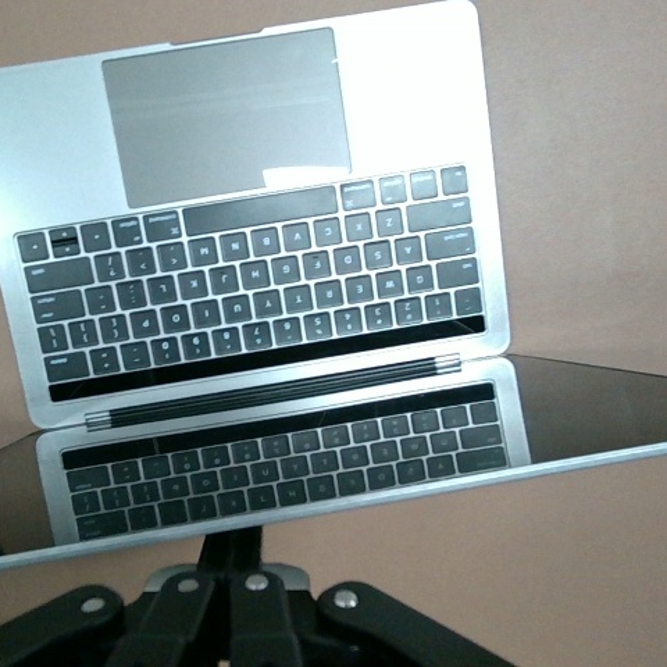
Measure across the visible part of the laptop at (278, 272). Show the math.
True span ≈ 30.2 cm
Endpoints: (8, 313), (500, 239)
Span in the image = √((500 - 8)² + (313 - 239)²) = 498 px
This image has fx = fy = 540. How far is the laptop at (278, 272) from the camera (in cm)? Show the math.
Depth = focal length × true span / span in the image = 540 × 30.2 / 498 = 32.7 cm
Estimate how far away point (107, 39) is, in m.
0.311
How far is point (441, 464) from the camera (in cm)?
18.1
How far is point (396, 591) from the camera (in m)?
0.360
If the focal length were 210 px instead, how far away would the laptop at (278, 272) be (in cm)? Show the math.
Depth = focal length × true span / span in the image = 210 × 30.2 / 498 = 12.7 cm
